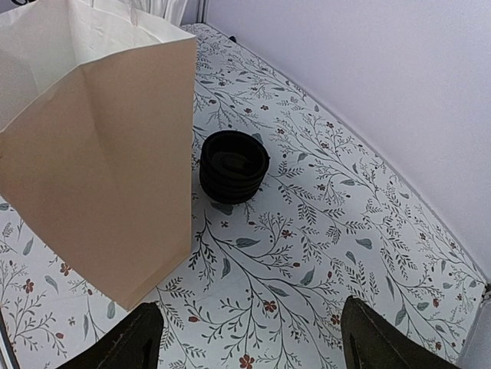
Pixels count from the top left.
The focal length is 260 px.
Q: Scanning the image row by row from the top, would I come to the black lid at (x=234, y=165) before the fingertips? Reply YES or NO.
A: YES.
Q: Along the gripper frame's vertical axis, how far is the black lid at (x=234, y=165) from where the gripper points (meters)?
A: Down: 0.040 meters.
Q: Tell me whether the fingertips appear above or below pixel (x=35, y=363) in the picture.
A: Above.
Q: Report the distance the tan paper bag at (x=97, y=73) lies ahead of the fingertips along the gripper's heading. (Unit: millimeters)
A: 36 millimeters.
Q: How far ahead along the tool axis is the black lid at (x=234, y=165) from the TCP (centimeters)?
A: 26.1 centimeters.
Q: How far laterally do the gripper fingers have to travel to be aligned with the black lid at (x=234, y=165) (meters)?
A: Left: 0.017 meters.
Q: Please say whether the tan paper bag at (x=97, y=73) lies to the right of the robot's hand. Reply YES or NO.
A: NO.
